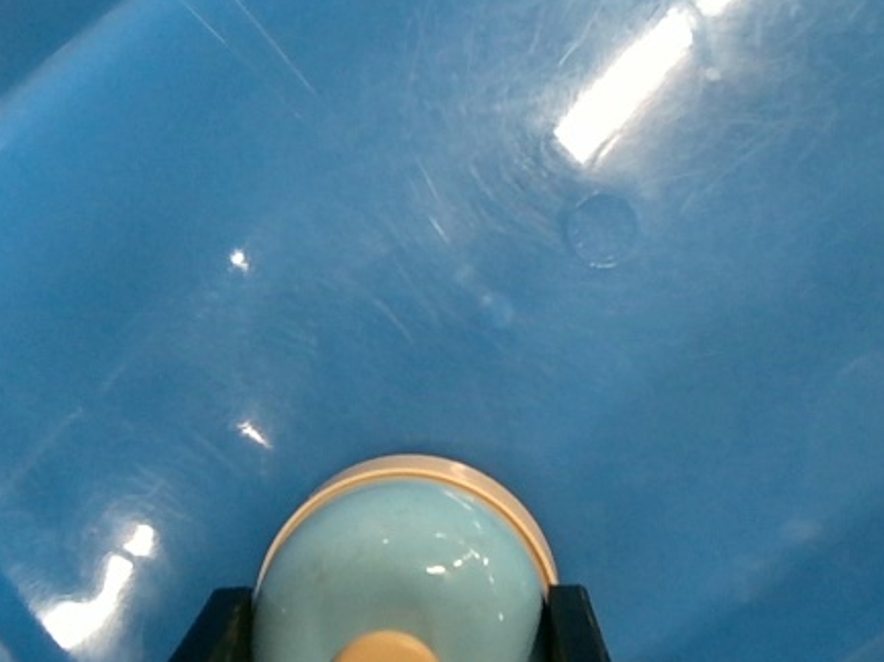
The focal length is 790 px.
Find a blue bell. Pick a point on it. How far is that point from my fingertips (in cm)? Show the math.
Where the fingertips would meet: pixel (397, 622), depth ≈ 16.4 cm
Blue bell: pixel (407, 579), depth ≈ 13.7 cm
Ahead = object depth - fingertip depth = 13.7 - 16.4 = -2.7 cm
Right of the fingertips ≈ 0.3 cm
Down from the fingertips ≈ -1.7 cm
Distance = sqrt(ahead^2 + right^2 + down^2) = sqrt((-2.7)^2 + 0.3^2 + (-1.7)^2) = 3.2 cm
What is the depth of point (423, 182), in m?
0.18
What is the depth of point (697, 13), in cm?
17.3
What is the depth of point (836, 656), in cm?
17.4
